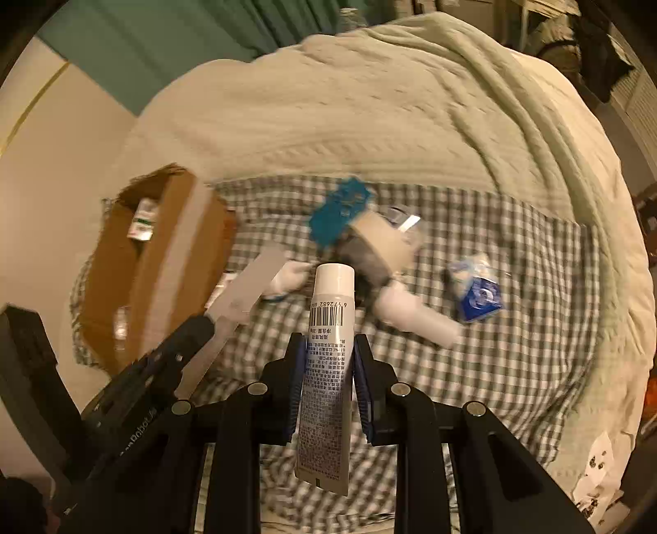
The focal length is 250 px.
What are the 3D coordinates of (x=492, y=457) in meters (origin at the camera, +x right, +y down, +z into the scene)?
(0.042, 0.047, 0.041)

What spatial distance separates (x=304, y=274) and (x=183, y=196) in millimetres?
183

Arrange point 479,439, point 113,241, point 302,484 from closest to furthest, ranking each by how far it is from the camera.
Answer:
point 479,439 → point 302,484 → point 113,241

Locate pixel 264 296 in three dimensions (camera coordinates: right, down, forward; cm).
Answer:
(-7.8, 2.7, 30.7)

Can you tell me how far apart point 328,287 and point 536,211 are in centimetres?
32.4

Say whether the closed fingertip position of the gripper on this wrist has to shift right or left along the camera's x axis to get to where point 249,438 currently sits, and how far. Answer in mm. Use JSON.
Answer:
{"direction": "left", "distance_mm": 21}

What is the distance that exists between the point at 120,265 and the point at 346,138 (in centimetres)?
43.9

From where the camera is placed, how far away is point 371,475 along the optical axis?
0.773ft

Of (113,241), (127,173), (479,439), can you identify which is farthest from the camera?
(127,173)

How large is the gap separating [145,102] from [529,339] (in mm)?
1427

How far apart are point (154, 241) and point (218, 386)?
198 mm

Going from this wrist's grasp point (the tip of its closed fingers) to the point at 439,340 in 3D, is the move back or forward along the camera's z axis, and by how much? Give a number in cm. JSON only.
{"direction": "forward", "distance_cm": 12.2}

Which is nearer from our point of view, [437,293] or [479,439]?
[479,439]

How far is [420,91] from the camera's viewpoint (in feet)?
1.073

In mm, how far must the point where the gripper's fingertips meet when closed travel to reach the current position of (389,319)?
146

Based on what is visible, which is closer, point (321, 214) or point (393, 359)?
point (393, 359)

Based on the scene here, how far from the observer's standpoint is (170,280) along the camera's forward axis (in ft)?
0.837

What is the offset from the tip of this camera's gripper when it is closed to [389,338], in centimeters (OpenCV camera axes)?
(6.9, 3.5, 14.3)

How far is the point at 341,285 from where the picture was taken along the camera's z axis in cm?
12.0

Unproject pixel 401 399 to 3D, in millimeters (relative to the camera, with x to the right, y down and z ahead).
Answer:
(23, 39, 70)

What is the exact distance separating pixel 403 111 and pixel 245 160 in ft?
0.898

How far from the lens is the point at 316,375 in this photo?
0.347 ft

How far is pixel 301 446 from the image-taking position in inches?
3.87

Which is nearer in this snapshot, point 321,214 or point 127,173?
point 321,214

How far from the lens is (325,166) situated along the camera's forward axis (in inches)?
13.11

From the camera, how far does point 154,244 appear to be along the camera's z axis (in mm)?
235

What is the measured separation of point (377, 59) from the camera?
14.63 inches
